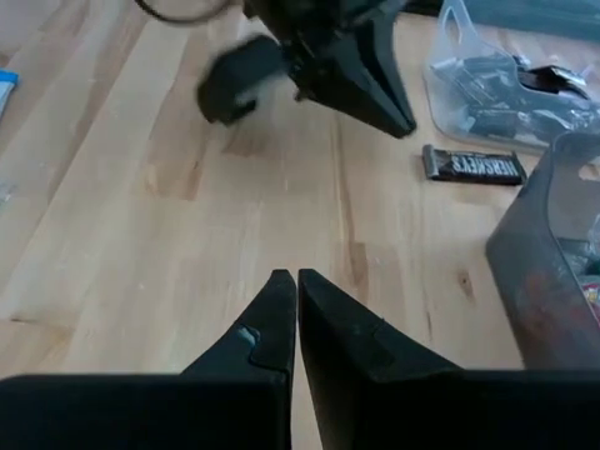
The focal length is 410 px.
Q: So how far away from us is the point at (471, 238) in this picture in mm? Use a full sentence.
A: The image puts the point at (471, 238) at a depth of 281 mm.
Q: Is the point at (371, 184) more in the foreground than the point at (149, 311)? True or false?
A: False
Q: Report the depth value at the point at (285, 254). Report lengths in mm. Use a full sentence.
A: The camera is separated from the point at (285, 254) by 246 mm.
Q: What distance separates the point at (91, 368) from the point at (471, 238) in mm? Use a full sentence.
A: The distance of the point at (91, 368) from the point at (471, 238) is about 240 mm.
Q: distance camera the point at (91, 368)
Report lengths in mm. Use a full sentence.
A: The camera is separated from the point at (91, 368) by 185 mm.
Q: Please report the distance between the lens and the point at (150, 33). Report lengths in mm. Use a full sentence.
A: Relative to the camera, the point at (150, 33) sits at a depth of 375 mm.
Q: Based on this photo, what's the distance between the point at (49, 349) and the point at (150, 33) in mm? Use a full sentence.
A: The vector from the point at (49, 349) to the point at (150, 33) has a length of 309 mm.
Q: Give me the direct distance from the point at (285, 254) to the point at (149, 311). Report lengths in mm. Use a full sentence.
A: The vector from the point at (285, 254) to the point at (149, 311) has a length of 84 mm.
